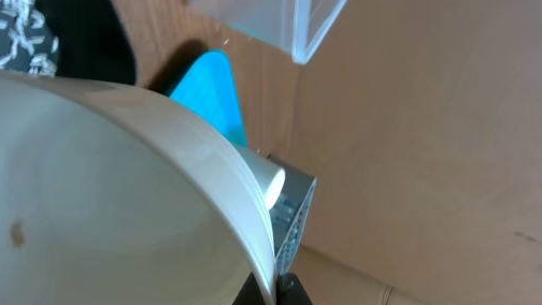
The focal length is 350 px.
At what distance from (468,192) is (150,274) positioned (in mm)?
727

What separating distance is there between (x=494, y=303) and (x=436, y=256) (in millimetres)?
259

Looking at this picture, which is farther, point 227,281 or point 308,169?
point 308,169

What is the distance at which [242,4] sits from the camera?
0.235 metres

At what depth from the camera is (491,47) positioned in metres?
0.475

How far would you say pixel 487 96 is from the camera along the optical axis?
53.0 centimetres

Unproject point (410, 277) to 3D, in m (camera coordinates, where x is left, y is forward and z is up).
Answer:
(-0.461, 1.137, -0.415)

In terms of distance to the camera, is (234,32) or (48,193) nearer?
(48,193)

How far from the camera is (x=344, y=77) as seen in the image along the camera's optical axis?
632 mm

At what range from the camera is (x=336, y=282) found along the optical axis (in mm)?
1295

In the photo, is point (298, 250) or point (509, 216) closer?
point (509, 216)

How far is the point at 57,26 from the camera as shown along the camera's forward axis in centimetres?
17.0

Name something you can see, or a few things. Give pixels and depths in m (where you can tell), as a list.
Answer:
- white bowl (69,216): 0.129 m
- cardboard wall (444,153): 0.655 m
- clear tub (303,0)
- grey rack (291,221): 0.637 m
- black tray (89,33): 0.168 m
- teal tray (210,91): 0.350 m

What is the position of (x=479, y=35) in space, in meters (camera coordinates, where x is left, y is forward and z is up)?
(-0.281, 0.472, 0.158)

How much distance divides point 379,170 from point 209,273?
710 mm

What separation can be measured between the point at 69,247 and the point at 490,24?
52.7 centimetres

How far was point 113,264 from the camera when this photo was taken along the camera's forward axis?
134 millimetres

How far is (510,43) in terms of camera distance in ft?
1.509
